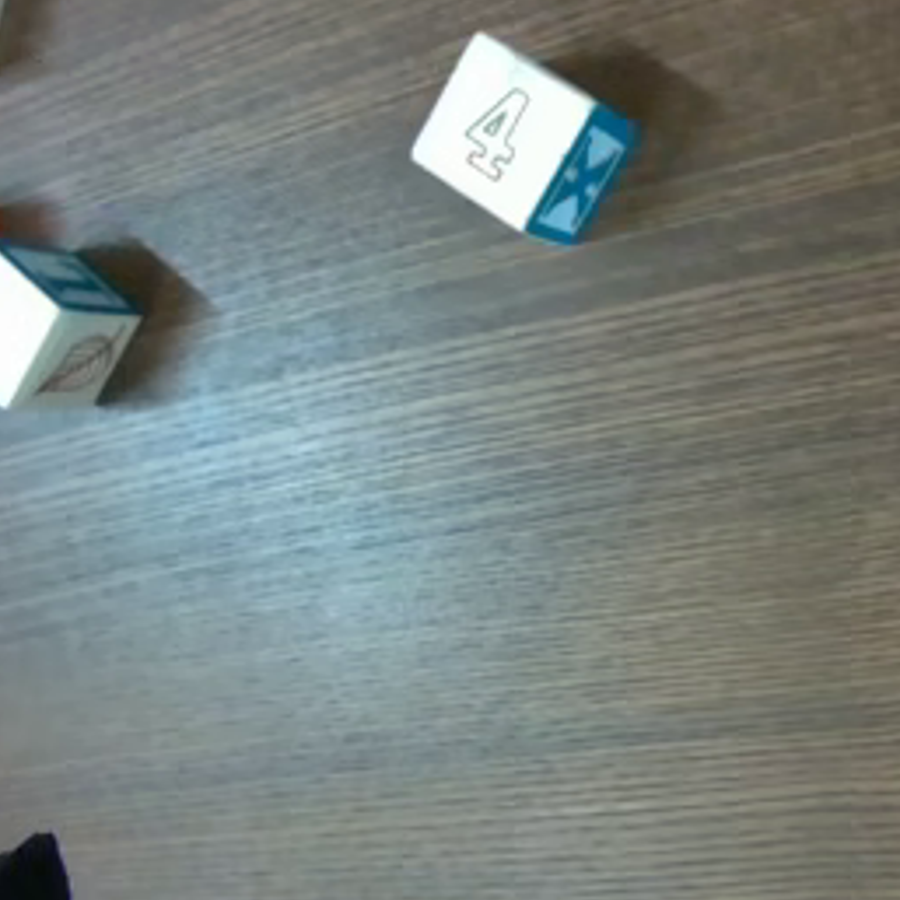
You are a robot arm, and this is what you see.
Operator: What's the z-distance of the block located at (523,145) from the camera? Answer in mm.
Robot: ~229 millimeters
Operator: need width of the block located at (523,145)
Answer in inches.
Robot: ~1.5 inches
